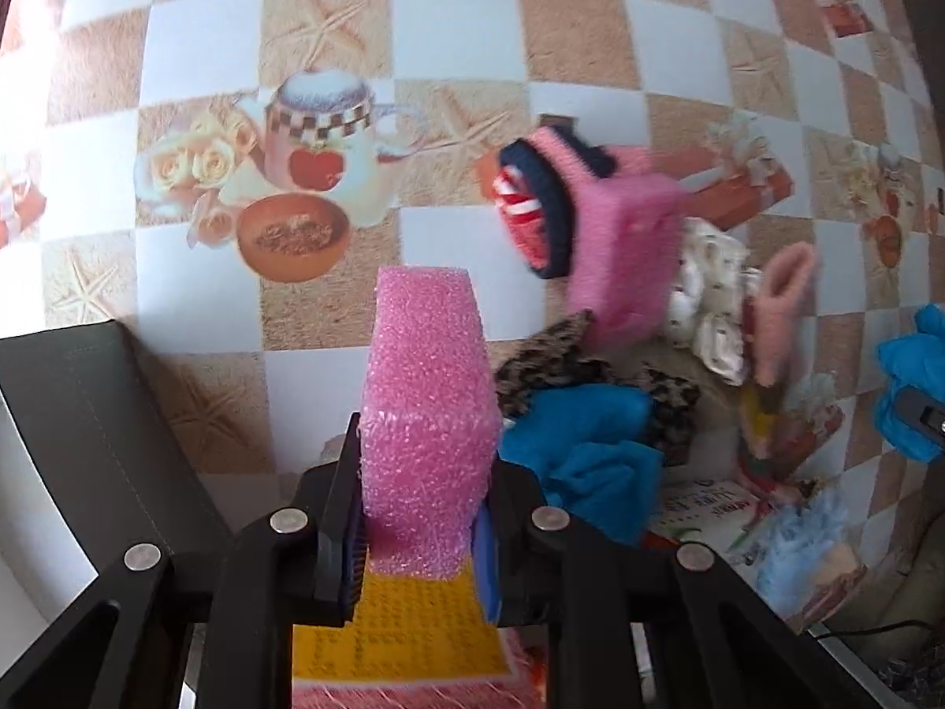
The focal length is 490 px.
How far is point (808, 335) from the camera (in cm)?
21.0
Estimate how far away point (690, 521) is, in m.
0.20
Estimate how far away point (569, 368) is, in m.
0.20
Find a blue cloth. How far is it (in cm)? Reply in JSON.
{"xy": [574, 435], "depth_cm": 18.4}
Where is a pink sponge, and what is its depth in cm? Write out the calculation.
Location: (429, 428)
Edge pixels: (361, 419), (500, 426)
Apparent span = √((500 − 361)² + (426 − 419)²) = 139 px
Physical span ≈ 2.3 cm
Distance = focal length × physical span ÷ apparent span = 490 × 2.3 ÷ 139 = 8.1 cm
